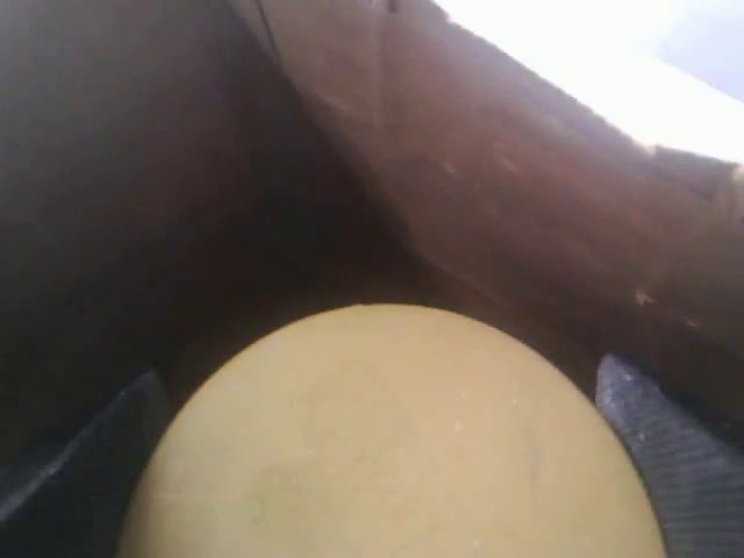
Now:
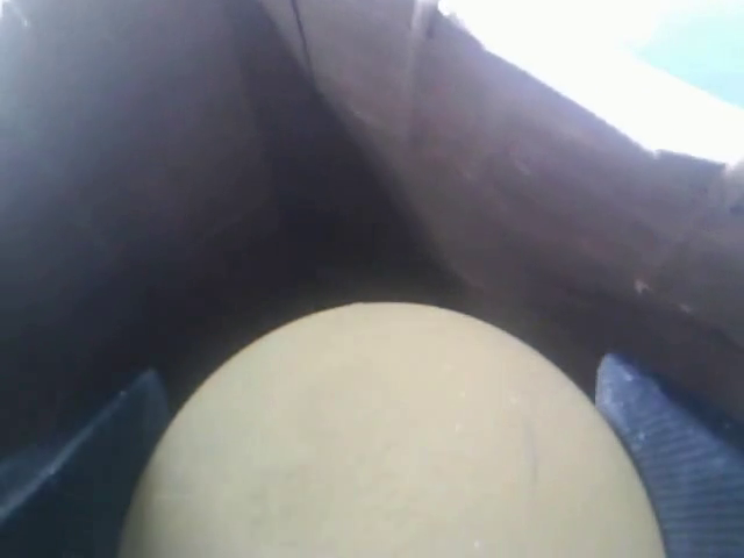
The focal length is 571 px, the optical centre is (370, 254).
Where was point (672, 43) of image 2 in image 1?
[690, 47]
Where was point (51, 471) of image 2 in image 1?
on the gripper
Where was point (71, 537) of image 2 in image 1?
on the gripper
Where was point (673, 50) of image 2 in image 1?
[691, 55]
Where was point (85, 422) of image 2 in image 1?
on the gripper
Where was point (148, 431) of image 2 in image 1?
on the gripper
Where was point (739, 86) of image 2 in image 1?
out of view
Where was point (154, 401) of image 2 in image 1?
on the gripper
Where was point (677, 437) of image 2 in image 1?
on the gripper
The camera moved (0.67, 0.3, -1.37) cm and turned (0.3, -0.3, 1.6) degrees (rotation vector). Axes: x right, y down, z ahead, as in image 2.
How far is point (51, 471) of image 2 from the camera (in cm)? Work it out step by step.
Match in image 1: it moves with the camera, so can't triangulate
Depth by eye ~ 8.4 cm
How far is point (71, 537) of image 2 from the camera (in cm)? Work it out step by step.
Match in image 1: it moves with the camera, so can't triangulate
Depth by eye ~ 8.9 cm
